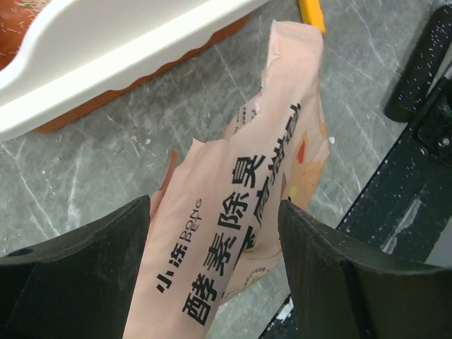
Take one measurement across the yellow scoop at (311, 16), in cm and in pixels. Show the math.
Real span ≈ 2.7 cm
Edge pixels: (302, 18), (322, 14)
Span in the image = √((322 − 302)² + (18 − 14)²) = 20 px
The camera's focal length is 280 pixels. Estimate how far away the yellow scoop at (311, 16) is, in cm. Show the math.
Distance = focal length × real span ÷ span in the image = 280 × 2.7 ÷ 20 = 37.8 cm
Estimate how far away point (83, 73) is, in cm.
24.1
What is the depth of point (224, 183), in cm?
18.5
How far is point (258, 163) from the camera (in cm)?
17.1
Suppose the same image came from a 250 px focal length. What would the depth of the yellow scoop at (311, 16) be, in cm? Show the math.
Distance = focal length × real span ÷ span in the image = 250 × 2.7 ÷ 20 = 33.8 cm
